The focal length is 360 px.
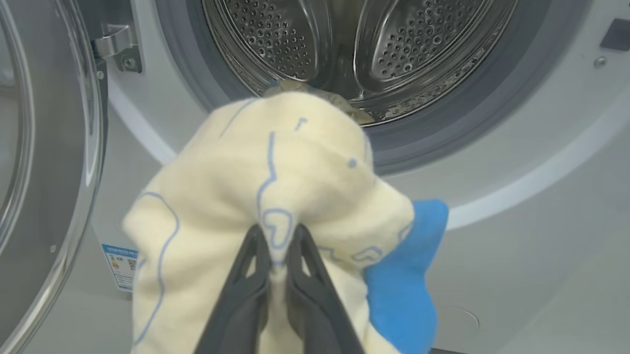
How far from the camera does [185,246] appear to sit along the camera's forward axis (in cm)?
10.7

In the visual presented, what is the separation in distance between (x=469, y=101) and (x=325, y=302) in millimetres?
305

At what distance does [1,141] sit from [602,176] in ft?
1.548

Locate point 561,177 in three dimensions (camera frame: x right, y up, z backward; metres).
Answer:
(0.221, -0.001, -0.340)

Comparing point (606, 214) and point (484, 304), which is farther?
point (484, 304)

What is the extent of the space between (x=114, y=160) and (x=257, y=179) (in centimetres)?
34.9

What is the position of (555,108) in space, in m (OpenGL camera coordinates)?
(0.203, 0.058, -0.321)

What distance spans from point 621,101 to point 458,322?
0.324 meters

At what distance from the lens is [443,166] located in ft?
1.215

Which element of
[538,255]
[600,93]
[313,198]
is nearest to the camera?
[313,198]

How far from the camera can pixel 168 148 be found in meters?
0.375

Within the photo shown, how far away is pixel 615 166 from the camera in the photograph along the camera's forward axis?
1.080 feet

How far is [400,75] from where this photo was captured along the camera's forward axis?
14.16 inches

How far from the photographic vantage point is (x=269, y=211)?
0.308ft

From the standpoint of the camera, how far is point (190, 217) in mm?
110

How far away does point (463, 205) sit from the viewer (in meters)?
0.388

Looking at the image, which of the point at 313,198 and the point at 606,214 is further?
the point at 606,214

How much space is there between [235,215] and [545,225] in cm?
37.5

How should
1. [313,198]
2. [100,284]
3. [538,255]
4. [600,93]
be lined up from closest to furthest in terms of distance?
[313,198] < [600,93] < [538,255] < [100,284]

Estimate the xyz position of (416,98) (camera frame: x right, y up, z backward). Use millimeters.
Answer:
(99, 77, -364)

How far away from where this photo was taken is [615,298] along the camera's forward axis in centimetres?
70.6

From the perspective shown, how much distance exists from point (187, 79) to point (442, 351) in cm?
53.9

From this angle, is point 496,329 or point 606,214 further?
point 496,329
